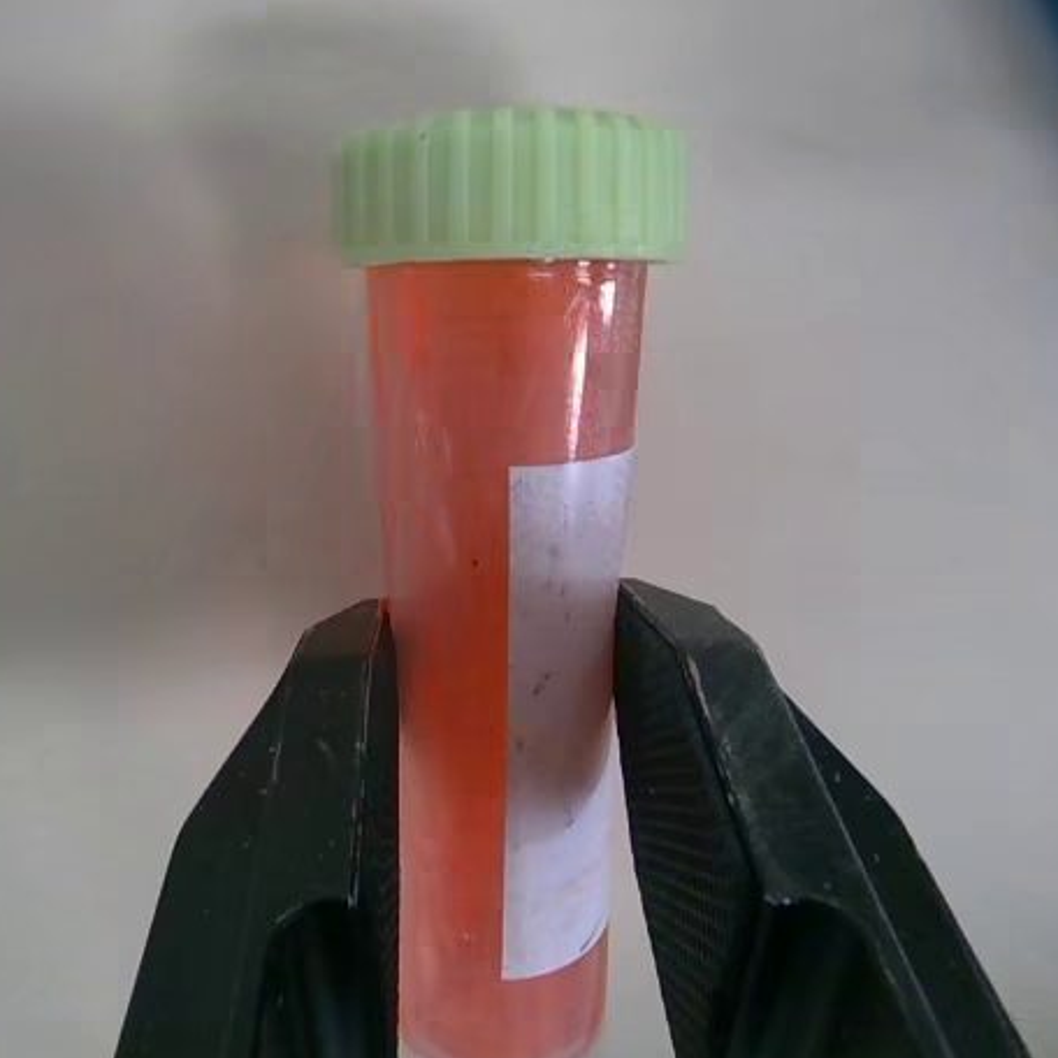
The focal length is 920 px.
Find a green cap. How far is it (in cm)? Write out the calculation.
Position in the image: (474, 184)
Opposite edges: (339, 189), (682, 181)
Size in the image = √((682 − 339)² + (189 − 181)²) = 343 px
Actual size ≈ 3.0 cm
Distance from the camera = focal length × actual size / size in the image = 920 × 3.0 / 343 = 8.0 cm
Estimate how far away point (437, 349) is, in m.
0.082
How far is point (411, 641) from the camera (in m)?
0.091
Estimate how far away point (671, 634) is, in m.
0.081
